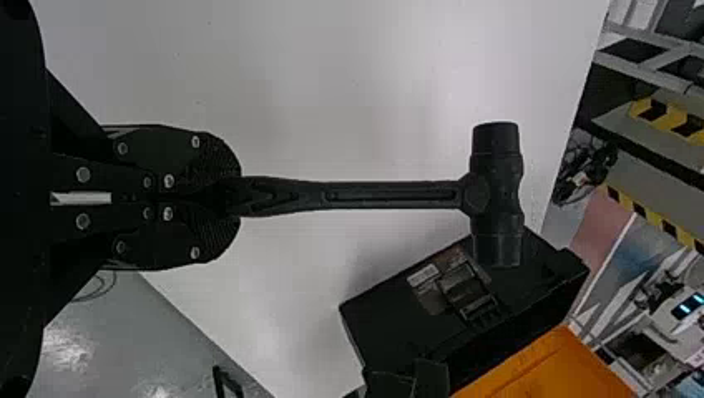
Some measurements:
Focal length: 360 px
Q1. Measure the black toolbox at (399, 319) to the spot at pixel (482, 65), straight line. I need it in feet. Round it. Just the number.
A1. 1

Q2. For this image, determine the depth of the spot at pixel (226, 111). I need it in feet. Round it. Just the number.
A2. 1

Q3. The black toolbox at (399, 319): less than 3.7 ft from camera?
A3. yes

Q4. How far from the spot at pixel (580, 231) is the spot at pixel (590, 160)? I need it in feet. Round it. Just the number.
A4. 3

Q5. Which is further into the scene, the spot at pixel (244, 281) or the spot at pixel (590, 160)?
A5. spot at pixel (590, 160)

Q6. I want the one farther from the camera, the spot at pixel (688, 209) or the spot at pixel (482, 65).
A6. spot at pixel (688, 209)

